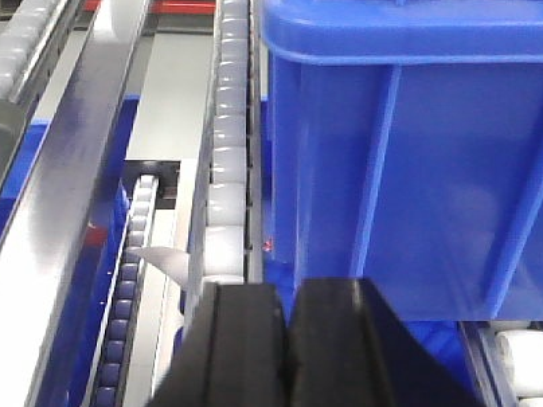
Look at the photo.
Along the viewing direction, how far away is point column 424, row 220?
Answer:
28.2 centimetres.
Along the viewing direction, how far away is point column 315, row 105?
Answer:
23.7 centimetres.
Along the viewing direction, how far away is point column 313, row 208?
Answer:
27.6 centimetres.
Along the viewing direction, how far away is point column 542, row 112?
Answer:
24.2 centimetres.
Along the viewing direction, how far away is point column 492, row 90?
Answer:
23.4 centimetres.
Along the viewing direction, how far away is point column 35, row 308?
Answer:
30.9 centimetres.
